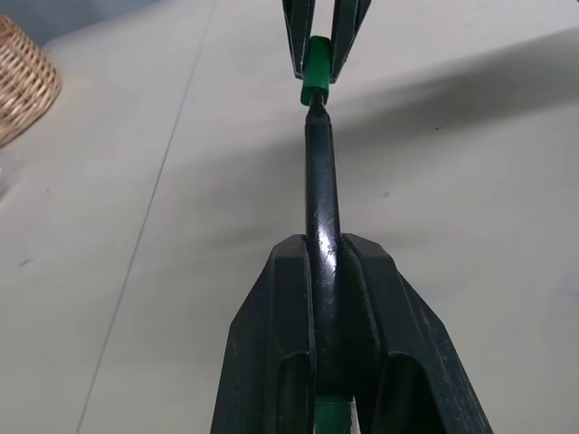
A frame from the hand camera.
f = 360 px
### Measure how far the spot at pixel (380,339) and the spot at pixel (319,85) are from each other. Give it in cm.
9.0 cm

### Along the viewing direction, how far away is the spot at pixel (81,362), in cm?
23.2 cm

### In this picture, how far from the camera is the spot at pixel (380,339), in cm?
6.1 cm

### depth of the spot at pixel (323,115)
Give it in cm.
11.4 cm

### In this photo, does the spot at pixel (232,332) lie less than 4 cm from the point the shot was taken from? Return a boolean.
False

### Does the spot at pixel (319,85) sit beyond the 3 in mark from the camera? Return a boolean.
True

